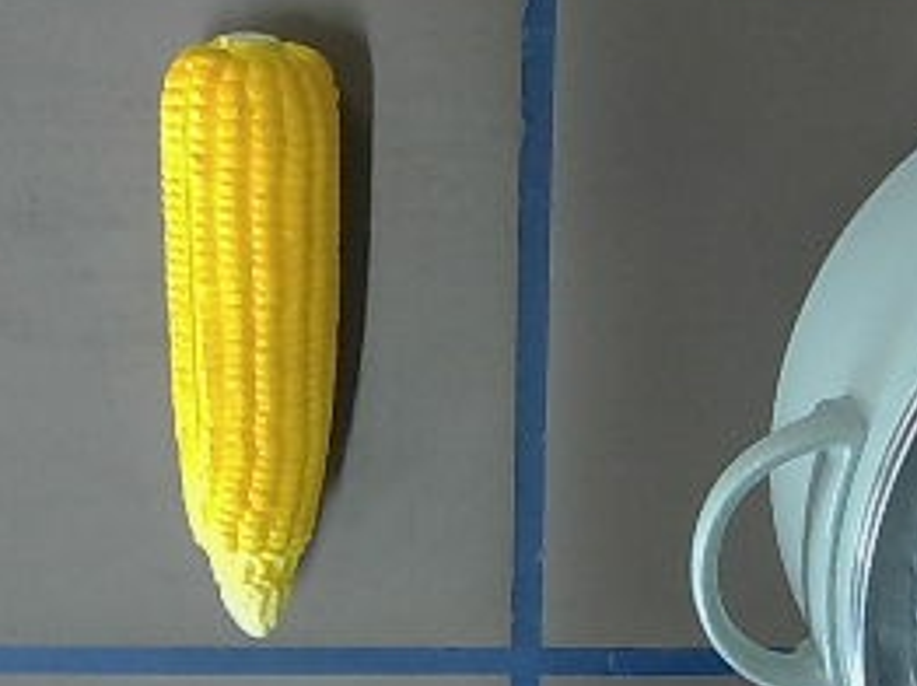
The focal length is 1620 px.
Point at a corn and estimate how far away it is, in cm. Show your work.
Location: (250, 117)
Edge pixels: (169, 336), (334, 336)
Span in the image = 334 − 169 = 165 px
Actual span ≈ 4.6 cm
Distance = focal length × actual span ÷ span in the image = 1620 × 4.6 ÷ 165 = 45.2 cm
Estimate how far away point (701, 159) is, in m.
0.494
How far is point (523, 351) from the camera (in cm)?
50.8
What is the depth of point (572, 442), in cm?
51.5
